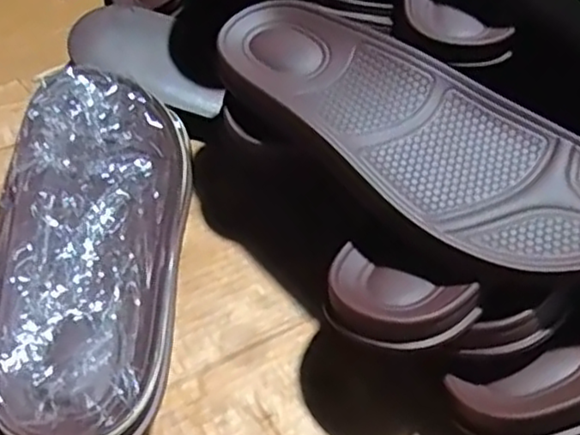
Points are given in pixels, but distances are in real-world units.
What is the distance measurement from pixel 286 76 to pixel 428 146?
0.095 metres

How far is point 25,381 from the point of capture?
0.291 meters

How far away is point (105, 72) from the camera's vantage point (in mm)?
457

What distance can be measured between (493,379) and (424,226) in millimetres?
83

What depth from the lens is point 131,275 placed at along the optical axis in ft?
1.110

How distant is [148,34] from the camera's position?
1.644ft

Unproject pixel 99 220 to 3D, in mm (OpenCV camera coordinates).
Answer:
(-103, 2, 364)

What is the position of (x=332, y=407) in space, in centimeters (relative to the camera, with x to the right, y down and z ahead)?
(2.3, 10.3, 37.1)

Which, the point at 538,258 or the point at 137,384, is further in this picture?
the point at 538,258

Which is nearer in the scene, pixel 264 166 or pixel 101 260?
pixel 101 260

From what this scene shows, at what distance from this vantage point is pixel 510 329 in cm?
33.5

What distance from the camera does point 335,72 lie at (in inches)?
15.68

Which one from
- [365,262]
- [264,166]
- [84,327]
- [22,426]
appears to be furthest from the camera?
[264,166]

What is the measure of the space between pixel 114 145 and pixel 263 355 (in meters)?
0.155

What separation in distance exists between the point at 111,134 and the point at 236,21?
10.8cm

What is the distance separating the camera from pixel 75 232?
13.90 inches

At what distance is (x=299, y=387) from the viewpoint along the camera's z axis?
1.241 ft

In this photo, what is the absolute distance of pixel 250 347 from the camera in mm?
389

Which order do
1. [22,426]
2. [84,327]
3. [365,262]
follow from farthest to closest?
[365,262], [84,327], [22,426]

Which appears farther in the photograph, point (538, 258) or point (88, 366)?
point (538, 258)

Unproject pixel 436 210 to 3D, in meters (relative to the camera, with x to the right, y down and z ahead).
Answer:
(0.076, -0.004, 0.350)

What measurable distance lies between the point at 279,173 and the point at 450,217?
0.107 m

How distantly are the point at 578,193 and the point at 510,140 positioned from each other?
47mm
